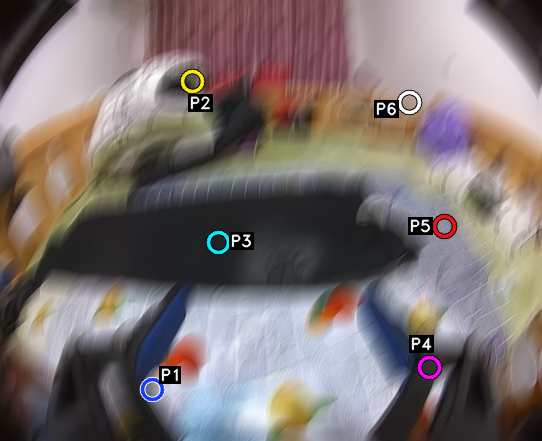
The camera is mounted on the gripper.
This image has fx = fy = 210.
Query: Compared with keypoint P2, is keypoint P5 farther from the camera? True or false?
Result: False.
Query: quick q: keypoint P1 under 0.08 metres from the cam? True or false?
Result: False.
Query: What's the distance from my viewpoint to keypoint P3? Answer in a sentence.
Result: The distance between the lens and keypoint P3 is 0.375 metres.
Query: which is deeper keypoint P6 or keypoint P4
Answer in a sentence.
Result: For keypoint P6 versus keypoint P4, the deeper object is keypoint P6.
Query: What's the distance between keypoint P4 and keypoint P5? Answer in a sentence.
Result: The Euclidean distance from keypoint P4 to keypoint P5 measures 0.561 metres.
